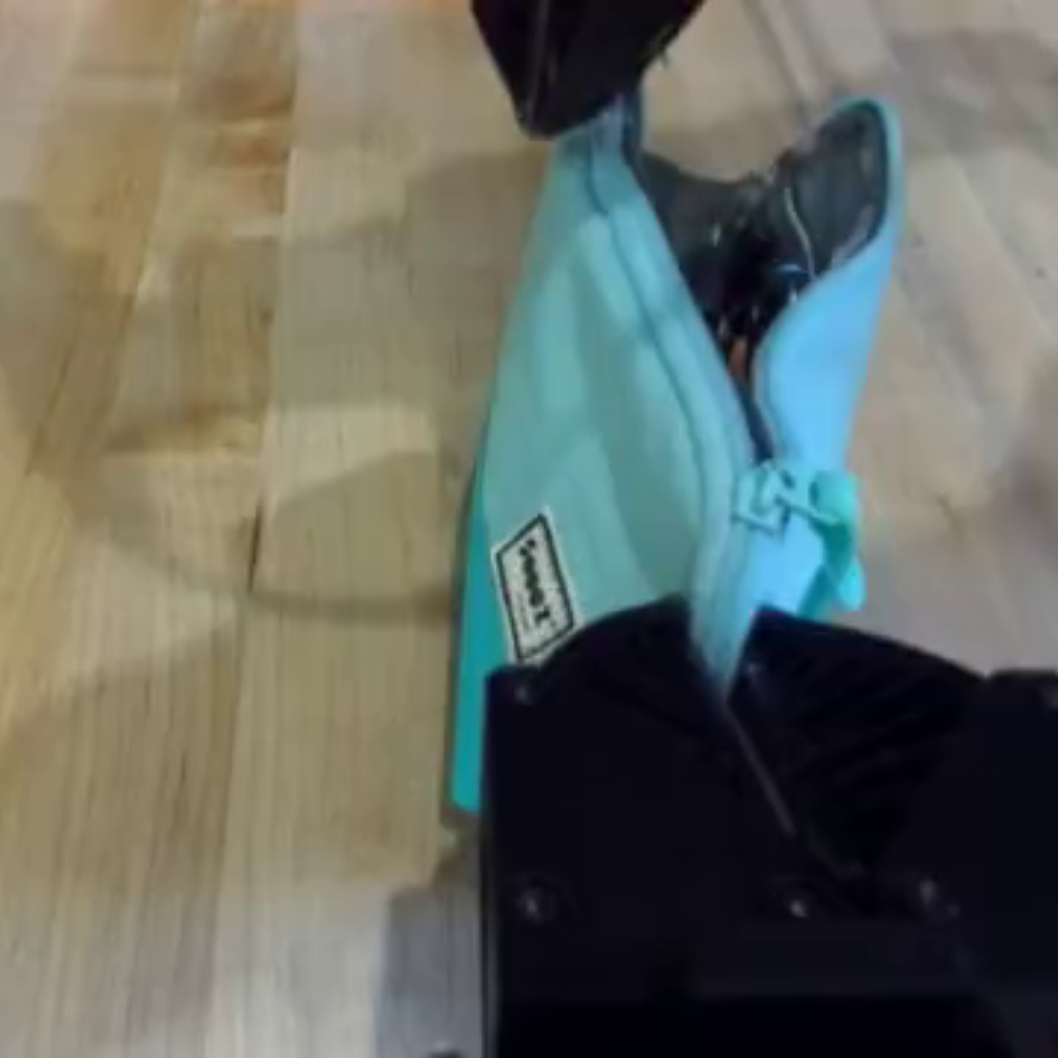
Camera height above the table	24 cm
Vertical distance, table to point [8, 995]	0 cm
